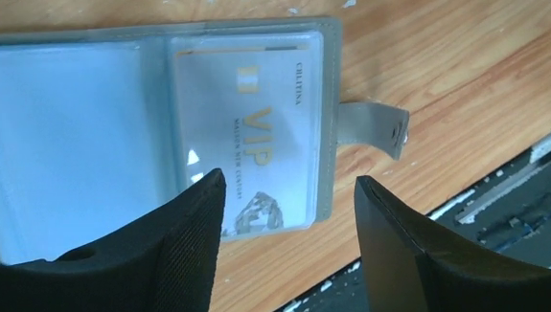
Q1. In this image, which is closer: point 207,195 or the grey card holder at 151,103?
A1. point 207,195

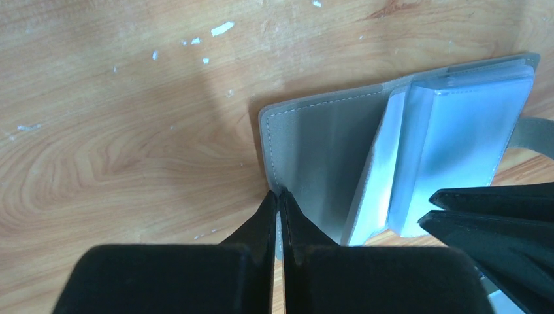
Q2. In this image, which is closer: point 421,108 or point 239,233?
A2. point 239,233

